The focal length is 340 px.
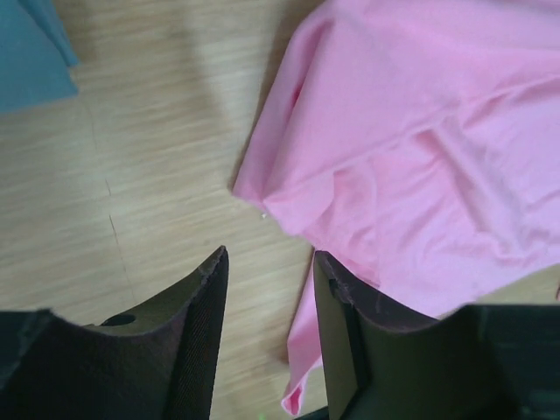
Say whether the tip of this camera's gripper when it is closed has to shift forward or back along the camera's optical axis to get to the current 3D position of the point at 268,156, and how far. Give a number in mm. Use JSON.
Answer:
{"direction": "forward", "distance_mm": 76}

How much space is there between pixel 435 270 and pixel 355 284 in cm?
29.4

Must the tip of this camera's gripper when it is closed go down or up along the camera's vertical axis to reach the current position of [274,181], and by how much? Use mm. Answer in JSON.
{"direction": "up", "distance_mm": 37}

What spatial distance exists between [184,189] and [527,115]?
0.951 feet

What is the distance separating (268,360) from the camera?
34.7 centimetres

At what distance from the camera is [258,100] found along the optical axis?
0.218 meters

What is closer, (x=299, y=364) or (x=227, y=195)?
(x=227, y=195)

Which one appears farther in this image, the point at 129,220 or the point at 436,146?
the point at 436,146

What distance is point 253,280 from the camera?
0.289 metres

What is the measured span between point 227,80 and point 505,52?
208 millimetres

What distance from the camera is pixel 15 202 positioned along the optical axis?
0.663ft

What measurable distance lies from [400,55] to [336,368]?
0.656 feet

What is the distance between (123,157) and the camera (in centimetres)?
20.9

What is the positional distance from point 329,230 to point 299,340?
0.117 metres

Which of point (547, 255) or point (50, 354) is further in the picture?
point (547, 255)

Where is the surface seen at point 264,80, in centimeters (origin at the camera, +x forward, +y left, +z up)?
(21.2, 1.0, 8.2)

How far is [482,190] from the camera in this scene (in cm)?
31.6

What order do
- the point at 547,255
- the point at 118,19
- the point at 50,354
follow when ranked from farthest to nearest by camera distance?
1. the point at 547,255
2. the point at 118,19
3. the point at 50,354

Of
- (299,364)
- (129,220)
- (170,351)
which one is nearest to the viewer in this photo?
(170,351)

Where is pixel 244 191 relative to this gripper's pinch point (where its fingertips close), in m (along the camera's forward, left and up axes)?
(0.085, 0.021, 0.032)

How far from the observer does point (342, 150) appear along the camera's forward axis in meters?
0.212

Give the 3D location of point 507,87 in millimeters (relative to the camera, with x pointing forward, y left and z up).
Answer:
(269, -180, 98)

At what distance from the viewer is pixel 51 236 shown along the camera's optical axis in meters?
0.219

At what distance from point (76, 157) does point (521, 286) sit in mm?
497

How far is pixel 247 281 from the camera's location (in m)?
0.287

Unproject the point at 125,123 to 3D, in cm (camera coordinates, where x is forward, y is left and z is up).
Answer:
(20.0, 9.1, 5.2)

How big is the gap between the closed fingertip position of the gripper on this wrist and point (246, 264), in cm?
13.3
